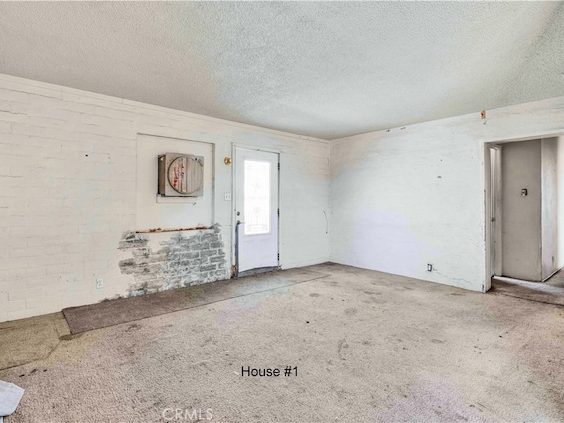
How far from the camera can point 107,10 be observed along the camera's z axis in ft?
6.58

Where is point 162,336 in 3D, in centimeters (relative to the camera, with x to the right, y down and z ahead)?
(-113, 117, 278)

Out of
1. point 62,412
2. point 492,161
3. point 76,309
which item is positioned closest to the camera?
point 62,412

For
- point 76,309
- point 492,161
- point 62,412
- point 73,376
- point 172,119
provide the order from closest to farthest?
point 62,412 < point 73,376 < point 76,309 < point 172,119 < point 492,161

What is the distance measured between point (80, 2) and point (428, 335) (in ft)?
12.7

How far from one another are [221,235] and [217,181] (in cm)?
88

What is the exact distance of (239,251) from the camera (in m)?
5.05

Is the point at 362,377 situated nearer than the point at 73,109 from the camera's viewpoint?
Yes

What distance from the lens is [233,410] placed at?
71.6 inches

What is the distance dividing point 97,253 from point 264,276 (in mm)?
2563

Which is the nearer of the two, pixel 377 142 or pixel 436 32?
pixel 436 32

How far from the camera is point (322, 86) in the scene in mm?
3363

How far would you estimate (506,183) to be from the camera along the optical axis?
214 inches

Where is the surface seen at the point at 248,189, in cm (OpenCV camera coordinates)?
(-58, -39, 521)

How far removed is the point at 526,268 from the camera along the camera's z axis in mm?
5190

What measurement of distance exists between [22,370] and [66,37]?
8.48 feet

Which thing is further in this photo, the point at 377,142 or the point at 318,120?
the point at 377,142

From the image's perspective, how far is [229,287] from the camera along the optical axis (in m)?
4.45

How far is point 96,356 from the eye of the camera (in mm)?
2386

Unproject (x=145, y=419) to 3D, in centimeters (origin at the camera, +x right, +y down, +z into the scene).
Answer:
(-79, 121, 172)

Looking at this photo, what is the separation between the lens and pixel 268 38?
92.8 inches

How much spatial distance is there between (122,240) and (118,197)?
22.3 inches

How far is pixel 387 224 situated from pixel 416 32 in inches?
145
